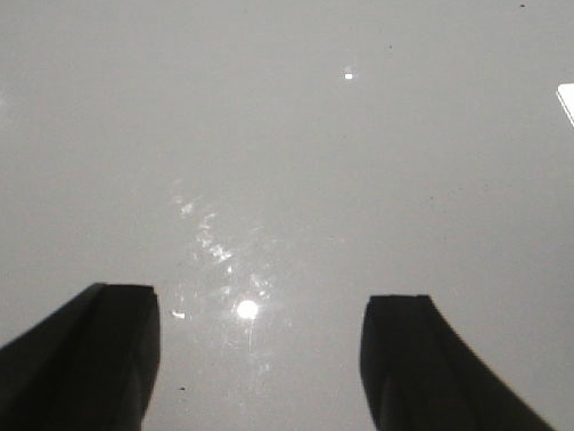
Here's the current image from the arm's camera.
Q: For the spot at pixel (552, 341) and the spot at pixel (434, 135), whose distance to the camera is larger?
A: the spot at pixel (434, 135)
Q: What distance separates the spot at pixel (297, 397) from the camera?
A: roughly 340mm
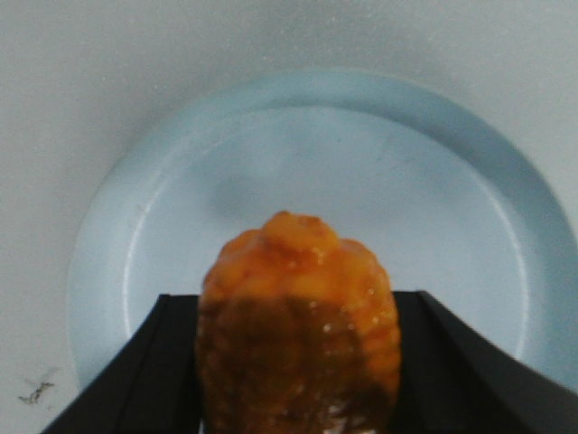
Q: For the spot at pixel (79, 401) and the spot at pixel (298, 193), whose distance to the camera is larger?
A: the spot at pixel (298, 193)
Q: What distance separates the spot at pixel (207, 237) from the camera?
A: roughly 176mm
